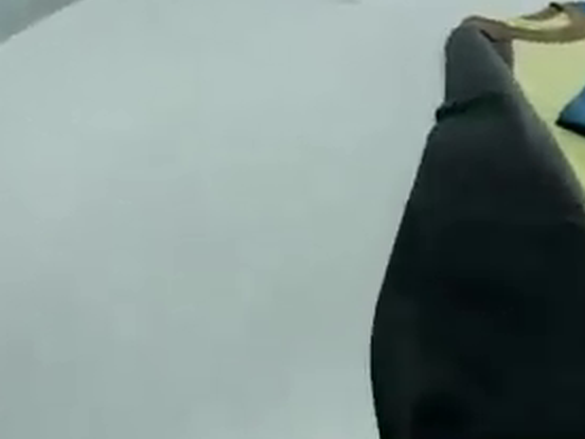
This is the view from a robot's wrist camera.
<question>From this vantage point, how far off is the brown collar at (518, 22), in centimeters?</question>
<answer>30.1 centimeters</answer>
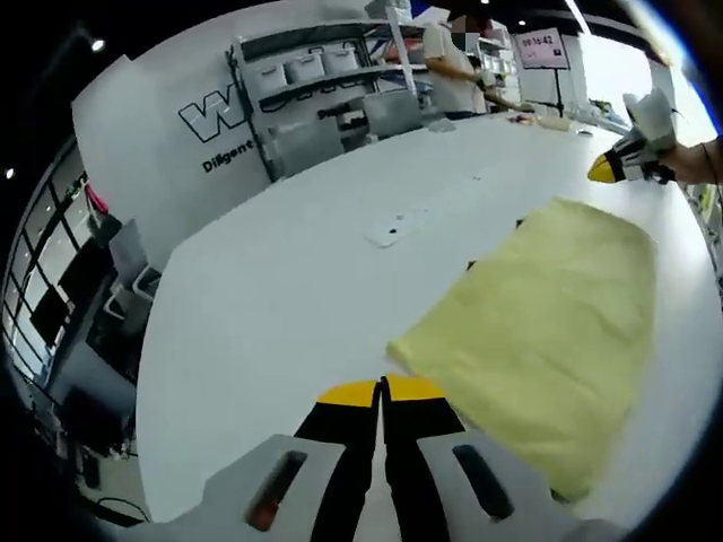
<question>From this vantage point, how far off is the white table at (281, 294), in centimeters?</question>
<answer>29.0 centimeters</answer>
